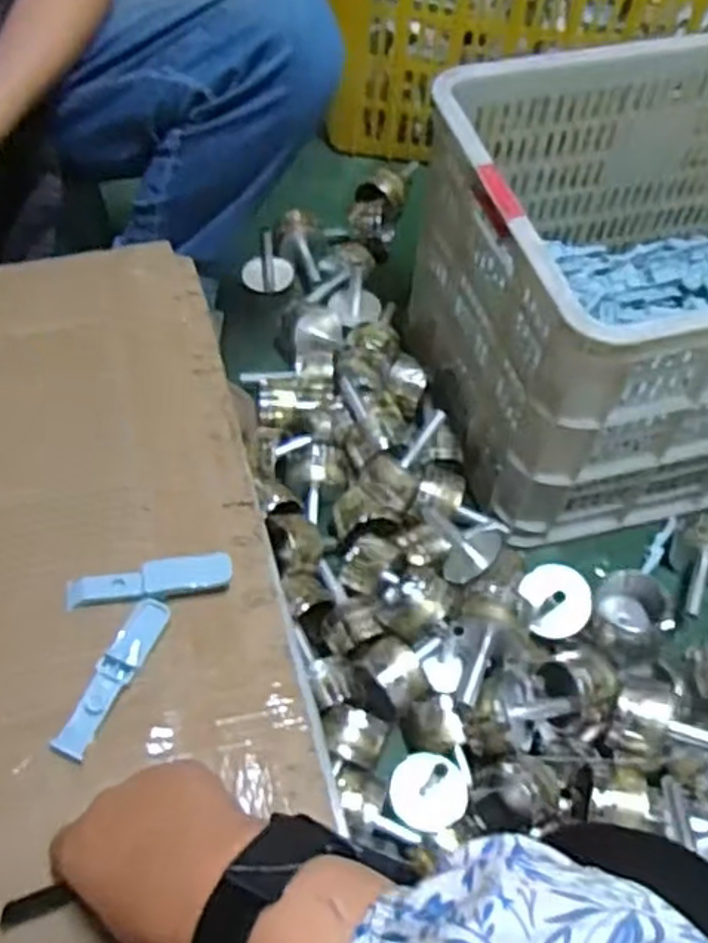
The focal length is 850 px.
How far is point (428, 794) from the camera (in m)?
0.651
